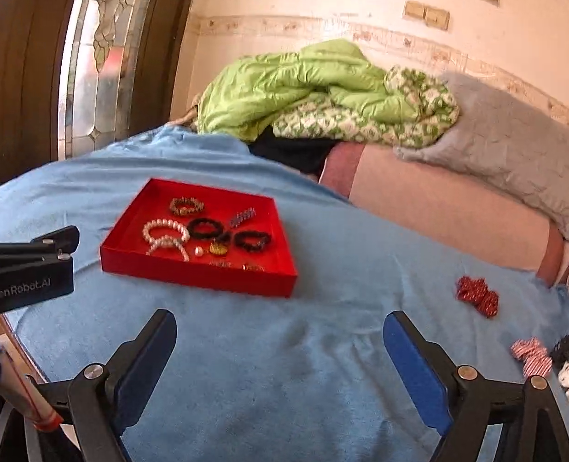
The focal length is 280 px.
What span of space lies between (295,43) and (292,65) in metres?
0.288

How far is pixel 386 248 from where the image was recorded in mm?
535

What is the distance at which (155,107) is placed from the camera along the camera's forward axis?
114.0cm

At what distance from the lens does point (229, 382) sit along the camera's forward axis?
8.42 inches

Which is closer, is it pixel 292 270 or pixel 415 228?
pixel 292 270

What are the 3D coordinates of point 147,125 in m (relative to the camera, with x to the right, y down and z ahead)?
(-0.640, -0.494, 1.146)

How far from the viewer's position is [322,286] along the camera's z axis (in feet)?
1.239

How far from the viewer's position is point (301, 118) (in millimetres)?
798

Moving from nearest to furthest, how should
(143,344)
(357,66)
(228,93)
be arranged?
1. (143,344)
2. (357,66)
3. (228,93)

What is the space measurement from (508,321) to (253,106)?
0.843 metres

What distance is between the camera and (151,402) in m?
0.176

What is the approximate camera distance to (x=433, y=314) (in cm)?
36.7

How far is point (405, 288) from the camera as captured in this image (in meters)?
0.418

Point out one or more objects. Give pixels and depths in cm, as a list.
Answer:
- green quilt (294, 91): 80.6 cm
- red bow (476, 295): 38.9 cm

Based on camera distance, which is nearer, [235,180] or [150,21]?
[235,180]

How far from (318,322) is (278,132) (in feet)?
2.180

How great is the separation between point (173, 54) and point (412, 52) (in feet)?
3.362

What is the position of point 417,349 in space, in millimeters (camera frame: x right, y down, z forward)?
(46, 40, 83)
